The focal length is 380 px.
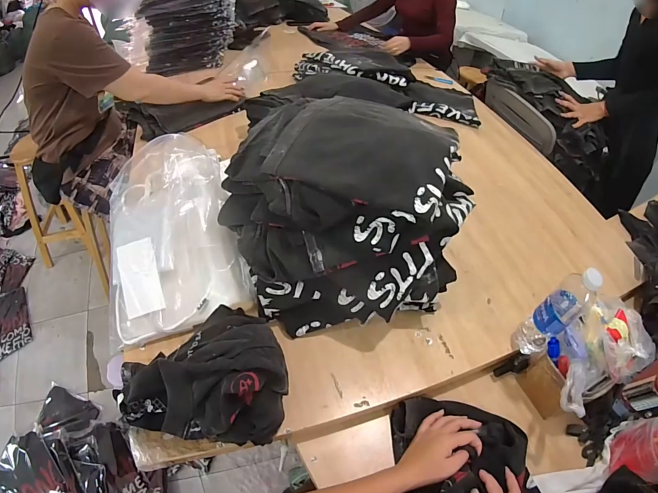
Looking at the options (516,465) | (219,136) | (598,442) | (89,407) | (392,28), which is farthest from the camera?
(392,28)

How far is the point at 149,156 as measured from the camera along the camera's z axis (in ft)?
2.262

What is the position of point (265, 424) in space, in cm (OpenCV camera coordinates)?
(-8.0, 21.9, 42.9)

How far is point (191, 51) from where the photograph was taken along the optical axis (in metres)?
1.282

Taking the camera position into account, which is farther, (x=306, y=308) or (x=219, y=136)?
(x=219, y=136)

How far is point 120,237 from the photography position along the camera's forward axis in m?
0.616

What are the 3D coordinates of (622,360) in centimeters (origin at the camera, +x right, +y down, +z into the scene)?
(47.8, 17.9, 45.9)

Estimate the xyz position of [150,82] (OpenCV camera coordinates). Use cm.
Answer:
(-46.7, -43.6, 84.8)

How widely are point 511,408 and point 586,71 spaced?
4.428ft

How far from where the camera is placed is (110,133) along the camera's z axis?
864mm

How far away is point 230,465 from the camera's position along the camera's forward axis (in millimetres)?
1076

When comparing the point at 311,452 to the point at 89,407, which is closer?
the point at 311,452

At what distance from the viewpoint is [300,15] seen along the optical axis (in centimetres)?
184.0

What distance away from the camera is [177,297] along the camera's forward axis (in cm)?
55.2

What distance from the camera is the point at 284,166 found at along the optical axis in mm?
508

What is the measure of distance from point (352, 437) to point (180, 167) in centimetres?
58.0

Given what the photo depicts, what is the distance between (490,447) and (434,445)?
8.8 cm

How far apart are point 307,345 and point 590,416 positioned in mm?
529

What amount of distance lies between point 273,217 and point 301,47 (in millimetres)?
1289

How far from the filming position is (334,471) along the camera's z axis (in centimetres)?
46.8

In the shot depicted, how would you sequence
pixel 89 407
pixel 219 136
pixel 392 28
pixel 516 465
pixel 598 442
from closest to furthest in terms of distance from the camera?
pixel 516 465
pixel 598 442
pixel 219 136
pixel 89 407
pixel 392 28

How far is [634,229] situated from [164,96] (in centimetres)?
145.8

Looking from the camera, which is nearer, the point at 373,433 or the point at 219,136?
the point at 373,433
